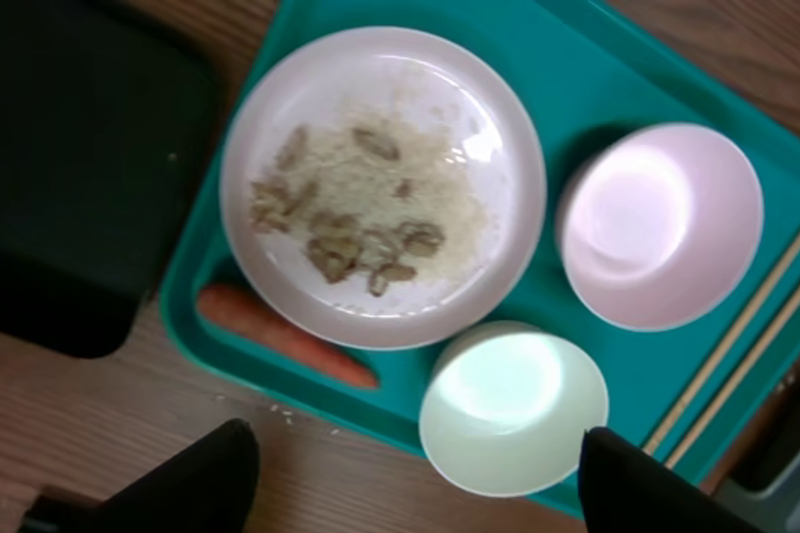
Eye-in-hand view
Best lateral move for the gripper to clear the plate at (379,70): right.
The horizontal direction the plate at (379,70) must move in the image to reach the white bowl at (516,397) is right.
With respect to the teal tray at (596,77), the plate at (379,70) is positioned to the left in the frame.
